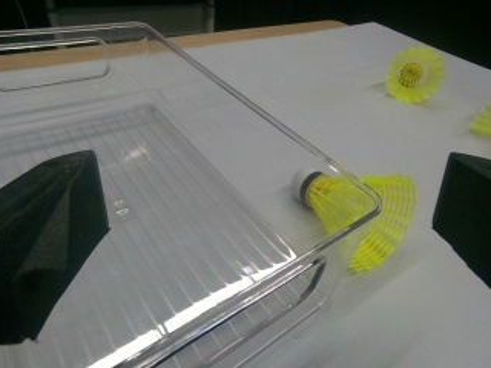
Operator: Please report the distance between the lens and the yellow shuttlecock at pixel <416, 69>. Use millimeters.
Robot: around 398 mm
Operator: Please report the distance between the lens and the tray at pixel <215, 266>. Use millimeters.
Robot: around 199 mm
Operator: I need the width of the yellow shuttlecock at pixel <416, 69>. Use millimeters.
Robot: around 65 mm
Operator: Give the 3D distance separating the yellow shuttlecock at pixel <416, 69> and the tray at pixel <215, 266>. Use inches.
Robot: around 13.7 in
